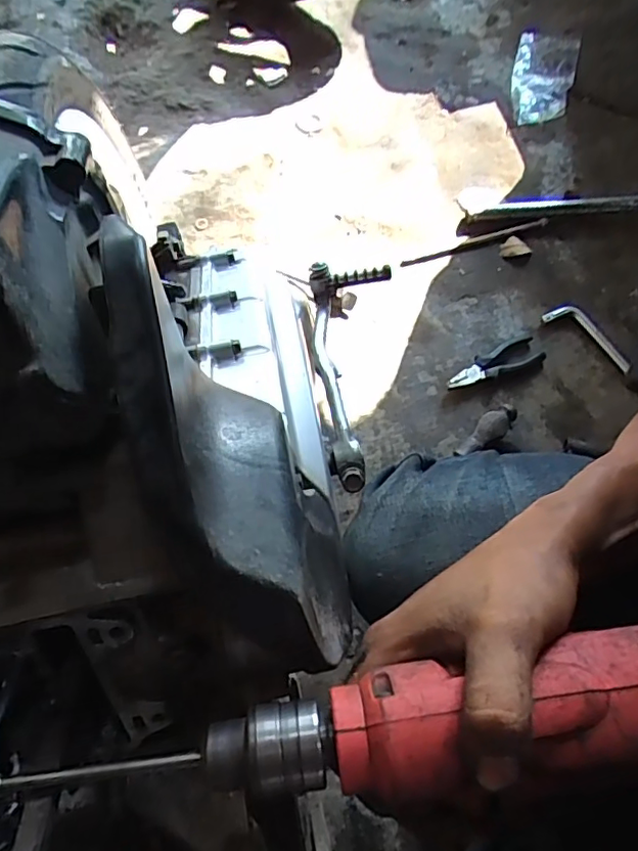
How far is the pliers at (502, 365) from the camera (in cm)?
84.6
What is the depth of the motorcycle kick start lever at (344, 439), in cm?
43.0
